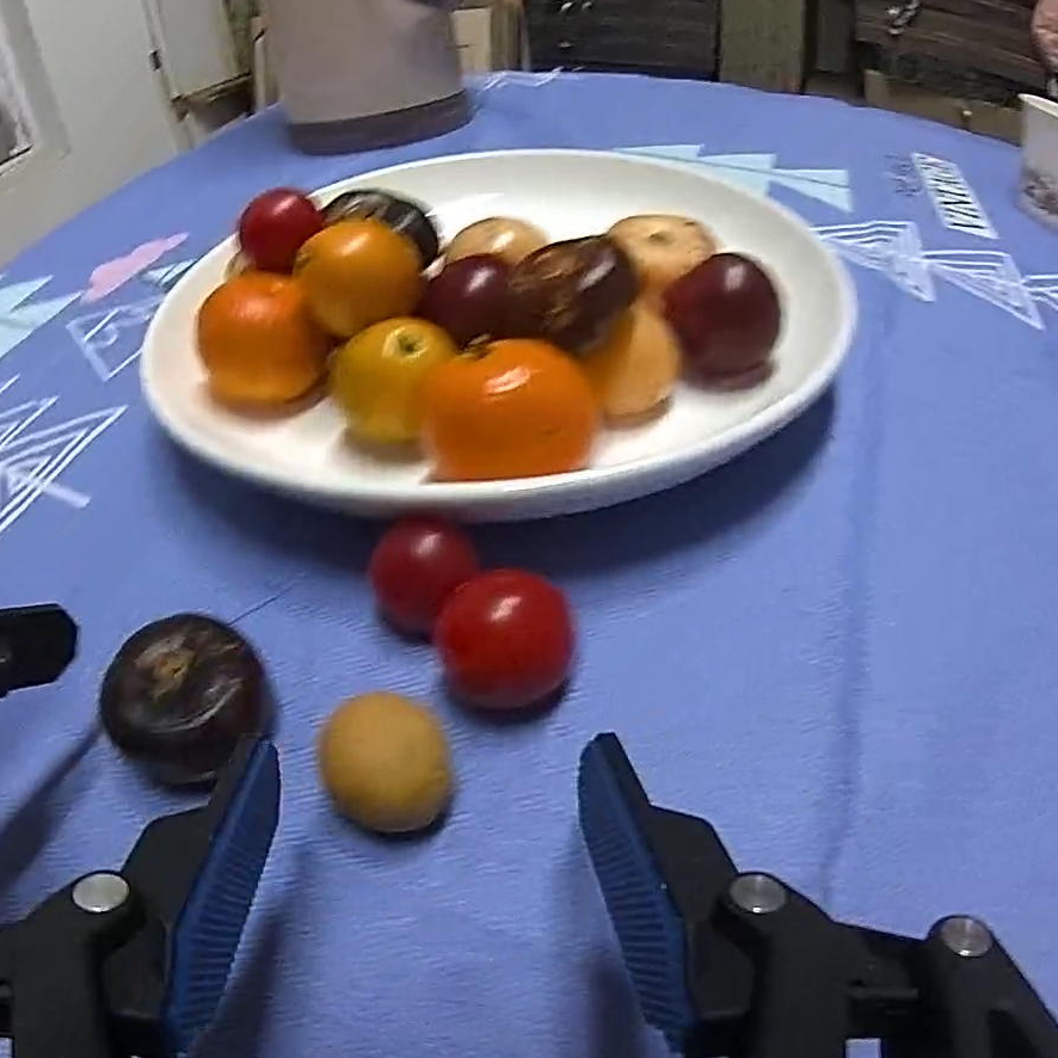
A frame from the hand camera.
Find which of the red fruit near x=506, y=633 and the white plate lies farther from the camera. the white plate
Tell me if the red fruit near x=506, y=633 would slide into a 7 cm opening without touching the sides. yes
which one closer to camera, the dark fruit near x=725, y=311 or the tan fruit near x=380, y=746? the tan fruit
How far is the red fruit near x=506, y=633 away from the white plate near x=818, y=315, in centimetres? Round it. 16 cm
